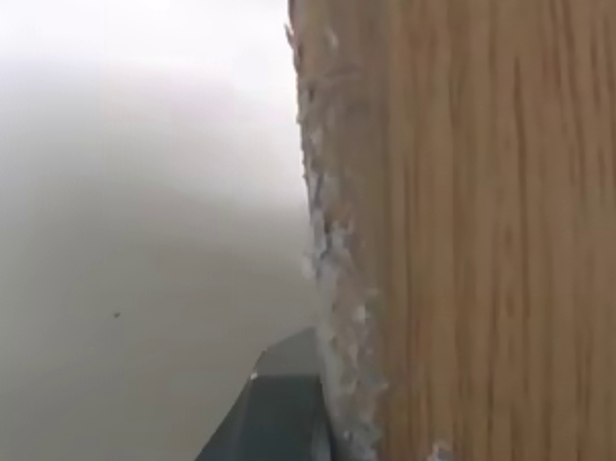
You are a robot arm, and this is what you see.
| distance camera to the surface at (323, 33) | 2.5 inches |
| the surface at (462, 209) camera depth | 2.4 inches |
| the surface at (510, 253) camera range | 2.4 inches |
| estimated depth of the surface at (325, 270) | 2.5 inches |
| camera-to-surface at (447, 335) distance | 2.4 inches |
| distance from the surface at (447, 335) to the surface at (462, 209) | 0.4 inches |
